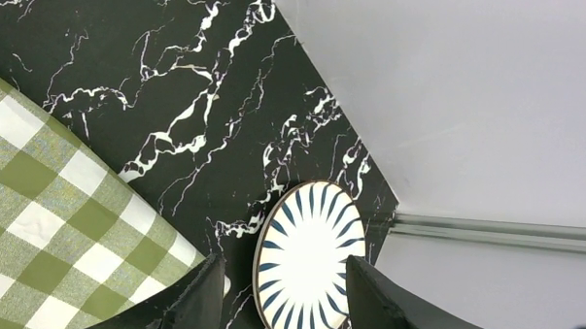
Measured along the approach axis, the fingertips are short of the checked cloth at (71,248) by 72 millimeters.
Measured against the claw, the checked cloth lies left.
